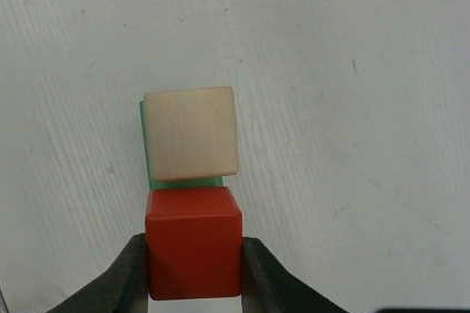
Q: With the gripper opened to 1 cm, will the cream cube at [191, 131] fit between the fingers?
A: no
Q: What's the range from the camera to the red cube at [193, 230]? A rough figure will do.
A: 13 cm
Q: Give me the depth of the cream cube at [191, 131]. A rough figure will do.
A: 15 cm
